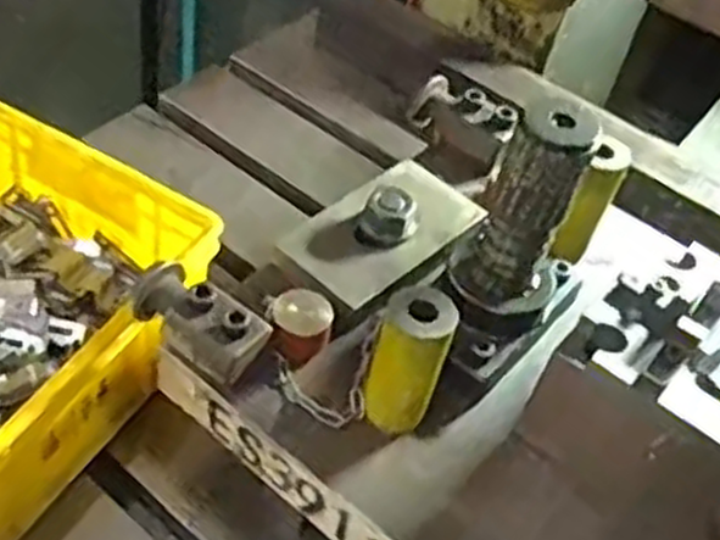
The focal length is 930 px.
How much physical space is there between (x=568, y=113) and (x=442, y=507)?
0.241m

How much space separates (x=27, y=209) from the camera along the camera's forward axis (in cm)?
77.8

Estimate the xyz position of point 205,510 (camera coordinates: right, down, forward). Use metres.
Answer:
(-0.117, 0.180, 0.690)

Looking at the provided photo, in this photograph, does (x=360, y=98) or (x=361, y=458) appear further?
(x=360, y=98)

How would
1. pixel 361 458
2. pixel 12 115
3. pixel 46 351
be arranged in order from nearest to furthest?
pixel 361 458 < pixel 46 351 < pixel 12 115

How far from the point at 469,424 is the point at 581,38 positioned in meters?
0.586

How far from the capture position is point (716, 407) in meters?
0.524

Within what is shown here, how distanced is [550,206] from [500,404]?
0.139 m

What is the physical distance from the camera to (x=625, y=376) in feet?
1.716

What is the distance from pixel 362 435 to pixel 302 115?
43.9 cm

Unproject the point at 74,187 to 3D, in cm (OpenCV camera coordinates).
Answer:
(-23.5, -6.8, 74.5)

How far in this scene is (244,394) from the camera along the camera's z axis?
1.938 ft

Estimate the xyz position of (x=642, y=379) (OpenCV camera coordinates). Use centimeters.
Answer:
(15.1, 5.9, 52.4)

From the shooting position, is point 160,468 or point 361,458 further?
point 160,468

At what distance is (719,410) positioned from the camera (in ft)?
1.715

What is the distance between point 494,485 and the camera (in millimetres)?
576

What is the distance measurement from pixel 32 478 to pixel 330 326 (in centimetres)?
22.6

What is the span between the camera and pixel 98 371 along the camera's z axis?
606mm

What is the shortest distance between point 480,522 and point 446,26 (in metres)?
0.662

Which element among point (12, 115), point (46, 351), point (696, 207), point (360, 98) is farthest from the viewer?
point (360, 98)

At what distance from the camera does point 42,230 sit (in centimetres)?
76.5

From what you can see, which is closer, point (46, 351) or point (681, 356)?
point (681, 356)

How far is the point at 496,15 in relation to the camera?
40.79 inches
